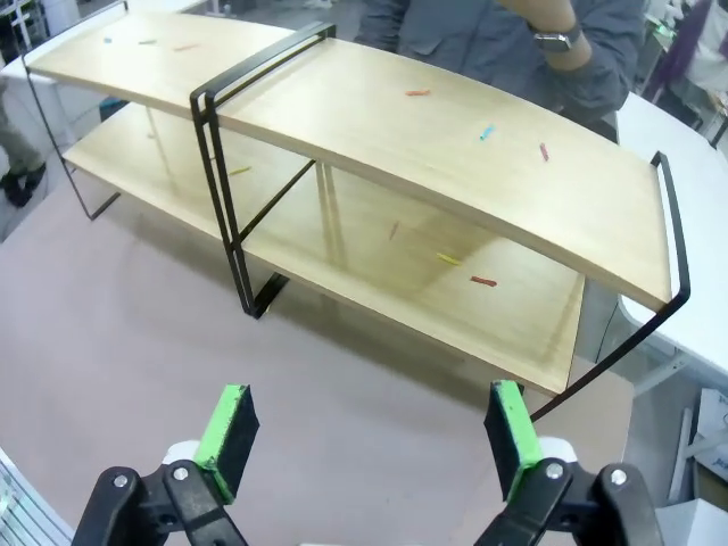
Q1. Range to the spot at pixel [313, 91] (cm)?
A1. 34.1 centimetres.

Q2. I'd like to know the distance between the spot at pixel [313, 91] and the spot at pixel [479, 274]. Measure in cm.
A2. 27.4 centimetres.

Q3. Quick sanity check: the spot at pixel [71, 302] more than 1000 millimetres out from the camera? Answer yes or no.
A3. No.

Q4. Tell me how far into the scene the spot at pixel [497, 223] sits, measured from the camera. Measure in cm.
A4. 27.6 centimetres.

